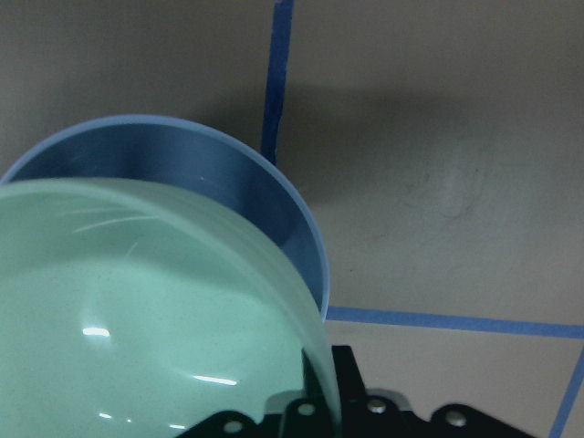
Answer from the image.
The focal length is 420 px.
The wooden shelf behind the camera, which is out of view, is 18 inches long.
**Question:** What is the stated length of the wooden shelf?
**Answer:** 18 inches

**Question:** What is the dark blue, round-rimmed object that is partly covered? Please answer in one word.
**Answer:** Bowl

**Question:** what's the real distance the green bowl seen at (136, 319) to the spot at (453, 203)
Measure in inches. Use a full sentence.
**Answer:** Between the green bowl seen at (136, 319) and the spot at (453, 203), the distance is 7.4 in.

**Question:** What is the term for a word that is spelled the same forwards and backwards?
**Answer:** Such a word is called a palindrome.

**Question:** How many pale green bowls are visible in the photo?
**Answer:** There is one pale green bowl visible.

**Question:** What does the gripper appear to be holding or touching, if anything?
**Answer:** The pale green bowl

